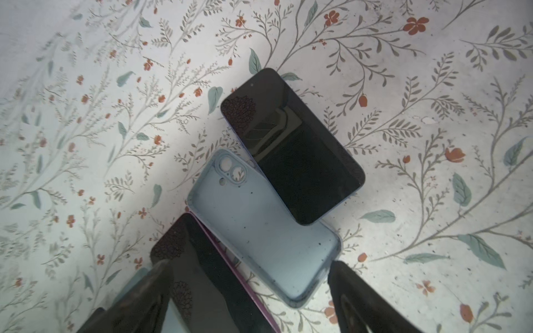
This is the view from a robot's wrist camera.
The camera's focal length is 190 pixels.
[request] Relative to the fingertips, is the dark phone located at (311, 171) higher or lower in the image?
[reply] Higher
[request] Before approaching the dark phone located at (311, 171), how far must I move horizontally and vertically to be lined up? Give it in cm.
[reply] 5.8cm right; 0.6cm up
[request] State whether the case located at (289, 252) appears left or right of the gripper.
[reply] Right
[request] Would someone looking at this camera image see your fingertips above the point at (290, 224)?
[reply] No
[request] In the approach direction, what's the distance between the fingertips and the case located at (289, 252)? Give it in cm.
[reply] About 6.0cm
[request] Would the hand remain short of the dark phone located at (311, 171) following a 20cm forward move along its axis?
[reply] No
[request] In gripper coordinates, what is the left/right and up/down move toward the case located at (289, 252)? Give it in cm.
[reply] 3.8cm right; 5.9cm down
